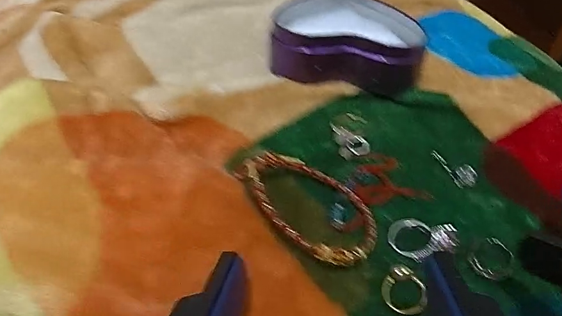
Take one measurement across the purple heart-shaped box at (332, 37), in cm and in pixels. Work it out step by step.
True size ≈ 9.4 cm
Edge pixels: (271, 27), (424, 53)
Size in the image = √((424 - 271)² + (53 - 27)²) = 155 px
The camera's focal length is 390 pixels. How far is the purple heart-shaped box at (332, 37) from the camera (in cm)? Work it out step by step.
Depth = focal length · true size / size in the image = 390 · 9.4 / 155 = 23.7 cm
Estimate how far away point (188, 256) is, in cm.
12.6
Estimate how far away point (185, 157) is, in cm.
17.4
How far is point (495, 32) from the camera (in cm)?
35.3
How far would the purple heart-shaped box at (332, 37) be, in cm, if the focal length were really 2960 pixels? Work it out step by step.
Depth = focal length · true size / size in the image = 2960 · 9.4 / 155 = 179.5 cm
